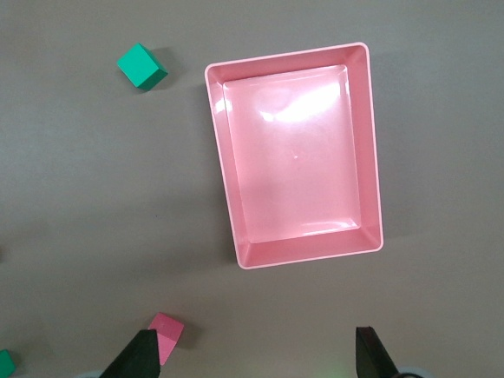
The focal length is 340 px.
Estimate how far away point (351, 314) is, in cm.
68.8
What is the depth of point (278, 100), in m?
0.590
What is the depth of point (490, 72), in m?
0.582
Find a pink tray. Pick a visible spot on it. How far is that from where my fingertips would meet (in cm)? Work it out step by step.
Where the fingertips would meet: pixel (257, 332), depth ~ 16.4 cm
Pink tray: pixel (373, 147), depth ~ 51.4 cm
Ahead = object depth - fingertip depth = 51.4 - 16.4 = 35.0 cm
Right of the fingertips ~ 15.5 cm
Down from the fingertips ~ -15.6 cm
Straight-line distance = sqrt(ahead**2 + right**2 + down**2) = sqrt(35.0**2 + 15.5**2 + (-15.6)**2) = 41.3 cm
